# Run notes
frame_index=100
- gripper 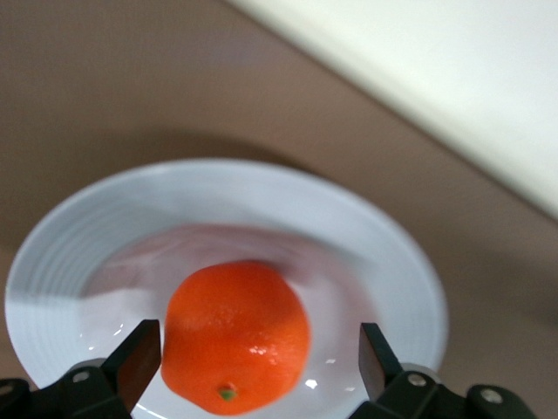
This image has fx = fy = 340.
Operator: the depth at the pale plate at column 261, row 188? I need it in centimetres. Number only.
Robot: 14.4
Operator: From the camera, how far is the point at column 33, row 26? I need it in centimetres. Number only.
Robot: 12.9
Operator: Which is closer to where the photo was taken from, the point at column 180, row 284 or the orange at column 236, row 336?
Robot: orange at column 236, row 336
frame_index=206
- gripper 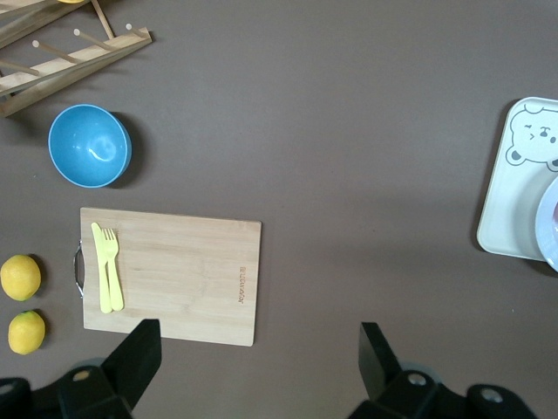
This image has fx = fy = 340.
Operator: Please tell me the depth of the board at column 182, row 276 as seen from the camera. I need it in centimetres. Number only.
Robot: 61.9
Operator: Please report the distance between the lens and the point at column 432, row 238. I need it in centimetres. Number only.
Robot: 60.0
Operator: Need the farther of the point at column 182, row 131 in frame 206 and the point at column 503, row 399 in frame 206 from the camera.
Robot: point at column 182, row 131 in frame 206
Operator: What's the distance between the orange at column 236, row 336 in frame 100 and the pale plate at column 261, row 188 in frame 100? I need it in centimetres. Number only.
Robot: 6.3
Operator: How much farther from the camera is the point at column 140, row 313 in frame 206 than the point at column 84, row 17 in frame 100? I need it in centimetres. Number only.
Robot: 50.8
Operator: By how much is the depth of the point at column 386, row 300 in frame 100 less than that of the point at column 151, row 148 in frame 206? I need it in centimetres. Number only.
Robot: 42.5
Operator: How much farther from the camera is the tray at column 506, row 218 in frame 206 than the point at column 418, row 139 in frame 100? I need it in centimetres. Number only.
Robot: 43.3
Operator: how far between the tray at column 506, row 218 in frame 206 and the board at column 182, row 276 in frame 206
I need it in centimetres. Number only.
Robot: 58.4
